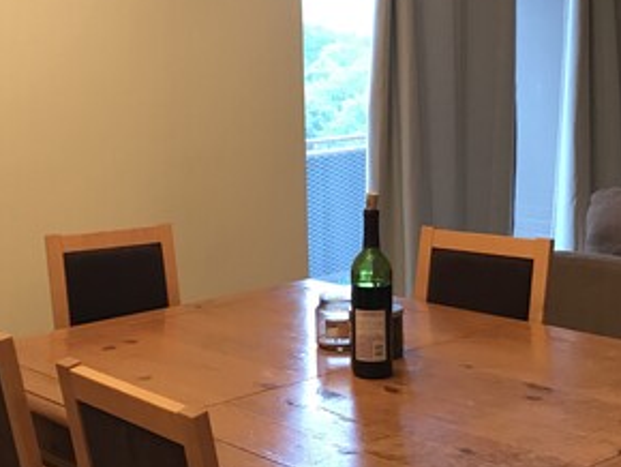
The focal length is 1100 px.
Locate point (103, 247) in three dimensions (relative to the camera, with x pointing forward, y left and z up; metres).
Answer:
(2.74, 0.52, -0.04)

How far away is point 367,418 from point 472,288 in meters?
0.95

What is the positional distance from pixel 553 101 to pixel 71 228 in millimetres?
2714

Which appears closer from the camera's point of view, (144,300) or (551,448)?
(551,448)

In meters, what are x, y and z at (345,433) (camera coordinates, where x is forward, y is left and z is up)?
(1.74, -0.05, -0.31)

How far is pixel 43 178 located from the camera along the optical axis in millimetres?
3266

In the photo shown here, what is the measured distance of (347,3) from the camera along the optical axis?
4.43 metres

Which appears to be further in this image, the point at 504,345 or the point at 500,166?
the point at 500,166

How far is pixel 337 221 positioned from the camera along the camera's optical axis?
14.8ft

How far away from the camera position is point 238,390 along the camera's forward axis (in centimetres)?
197

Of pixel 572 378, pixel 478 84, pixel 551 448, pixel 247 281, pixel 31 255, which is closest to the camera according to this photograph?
pixel 551 448

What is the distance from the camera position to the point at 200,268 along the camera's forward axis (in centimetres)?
370

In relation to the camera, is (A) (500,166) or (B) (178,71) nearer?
(B) (178,71)

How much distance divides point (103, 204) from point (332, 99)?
1.31m

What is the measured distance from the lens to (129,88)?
3441 mm

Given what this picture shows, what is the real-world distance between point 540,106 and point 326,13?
4.56ft

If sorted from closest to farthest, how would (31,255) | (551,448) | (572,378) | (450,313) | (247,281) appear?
(551,448) < (572,378) < (450,313) < (31,255) < (247,281)

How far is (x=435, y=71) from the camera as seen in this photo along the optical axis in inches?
169

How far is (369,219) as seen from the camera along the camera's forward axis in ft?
6.47

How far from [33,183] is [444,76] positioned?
5.87 feet

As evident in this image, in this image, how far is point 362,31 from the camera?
446 centimetres

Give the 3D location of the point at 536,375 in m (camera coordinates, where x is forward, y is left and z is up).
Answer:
(2.03, -0.41, -0.26)

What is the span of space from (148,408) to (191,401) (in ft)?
1.62
